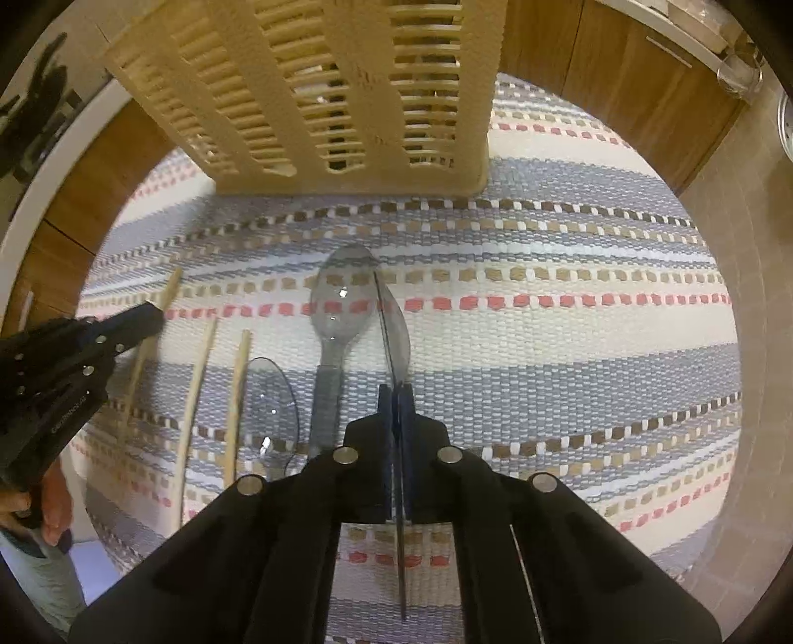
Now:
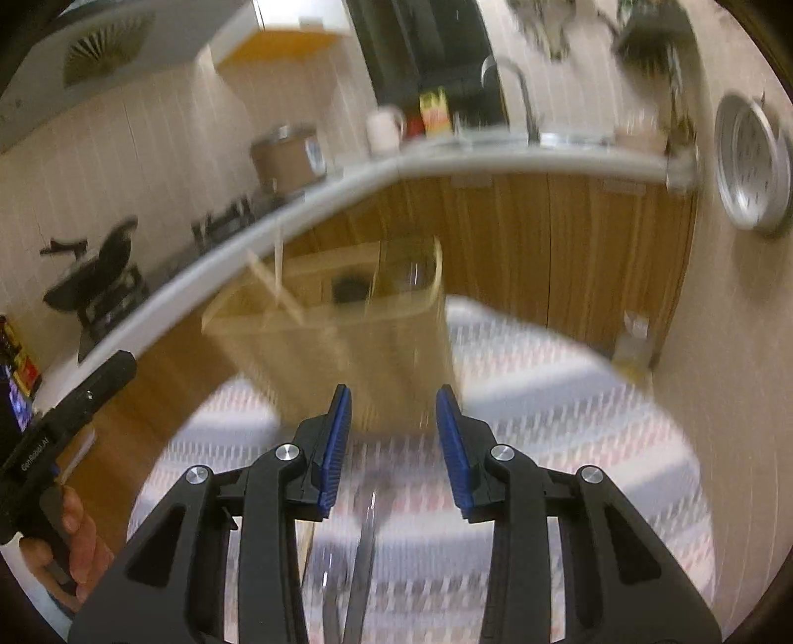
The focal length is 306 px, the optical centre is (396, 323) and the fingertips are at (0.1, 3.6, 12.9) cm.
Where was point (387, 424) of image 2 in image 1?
[374, 175]
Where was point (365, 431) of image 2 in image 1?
[336, 189]
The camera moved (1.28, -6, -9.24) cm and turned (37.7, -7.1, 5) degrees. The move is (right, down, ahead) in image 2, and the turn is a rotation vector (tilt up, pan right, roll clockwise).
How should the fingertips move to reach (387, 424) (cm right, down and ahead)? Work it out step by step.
Match in image 1: (374, 175)
Lens distortion: too large to triangulate
Depth: about 25.2 cm
Right of the camera: about -0.7 cm
Down from the camera: about 8.6 cm
From the fingertips = (right, down, depth) - fingertips = (-0.7, 8.6, 25.2) - (0.1, 3.6, 12.9) = (-0.8, 5.0, 12.3) cm
If I closed now, would that point be between the fingertips? no
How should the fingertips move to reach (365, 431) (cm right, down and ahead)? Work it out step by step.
Match in image 1: (336, 189)
Lens distortion: too large to triangulate
Depth: about 26.4 cm
Right of the camera: about -2.9 cm
Down from the camera: about 9.7 cm
From the fingertips = (right, down, depth) - fingertips = (-2.9, 9.7, 26.4) - (0.1, 3.6, 12.9) = (-3.0, 6.1, 13.5) cm
If I closed now, would that point be between the fingertips? no
